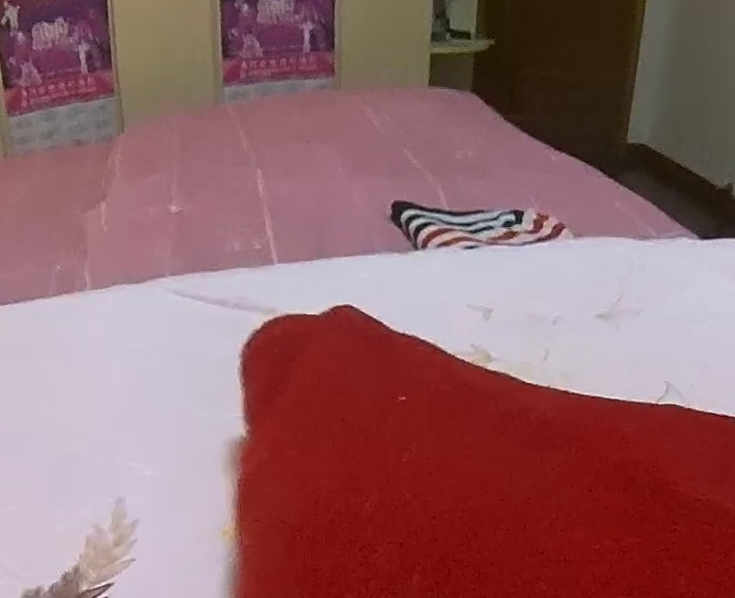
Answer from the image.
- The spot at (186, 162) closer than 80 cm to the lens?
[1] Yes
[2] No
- [2]
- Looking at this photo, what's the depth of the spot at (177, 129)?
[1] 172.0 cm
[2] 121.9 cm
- [1]
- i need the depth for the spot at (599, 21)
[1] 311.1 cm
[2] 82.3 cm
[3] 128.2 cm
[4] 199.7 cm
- [1]
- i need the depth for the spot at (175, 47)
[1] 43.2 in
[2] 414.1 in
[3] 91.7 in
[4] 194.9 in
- [3]
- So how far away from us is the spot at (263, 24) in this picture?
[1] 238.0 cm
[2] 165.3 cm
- [1]
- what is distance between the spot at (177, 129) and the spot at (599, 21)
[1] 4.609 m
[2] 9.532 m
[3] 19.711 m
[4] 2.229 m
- [4]
